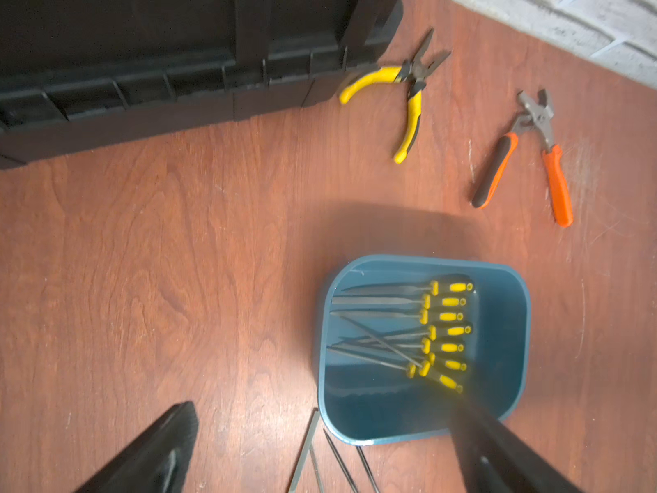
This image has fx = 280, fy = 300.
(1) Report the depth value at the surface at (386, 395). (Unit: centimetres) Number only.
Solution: 31.5
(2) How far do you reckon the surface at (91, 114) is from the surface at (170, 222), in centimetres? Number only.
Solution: 11.4
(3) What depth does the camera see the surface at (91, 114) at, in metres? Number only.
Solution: 0.161
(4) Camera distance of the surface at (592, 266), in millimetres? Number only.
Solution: 449
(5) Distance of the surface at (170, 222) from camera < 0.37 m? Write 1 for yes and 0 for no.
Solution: 1
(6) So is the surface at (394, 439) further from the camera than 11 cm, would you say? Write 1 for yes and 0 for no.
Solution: 1
